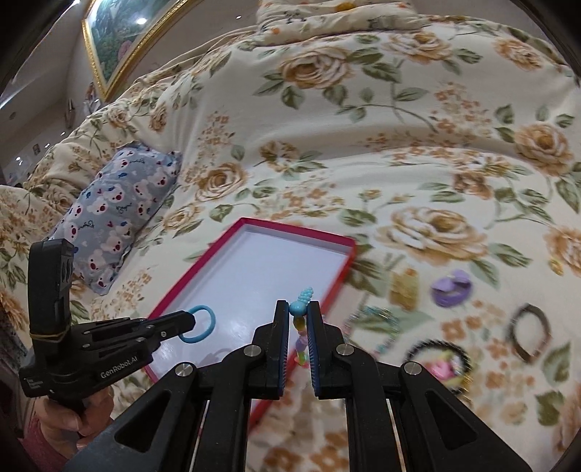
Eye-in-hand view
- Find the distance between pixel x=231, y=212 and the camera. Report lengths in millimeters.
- About 500 mm
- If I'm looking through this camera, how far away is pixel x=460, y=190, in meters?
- About 0.30 m
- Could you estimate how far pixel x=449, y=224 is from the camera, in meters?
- About 0.26 m
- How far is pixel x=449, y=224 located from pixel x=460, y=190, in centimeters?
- About 10 cm
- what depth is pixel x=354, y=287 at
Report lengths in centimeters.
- About 26 cm
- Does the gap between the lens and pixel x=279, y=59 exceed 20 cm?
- Yes
